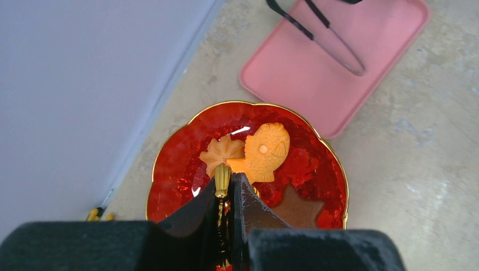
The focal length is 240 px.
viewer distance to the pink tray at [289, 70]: 460 millimeters
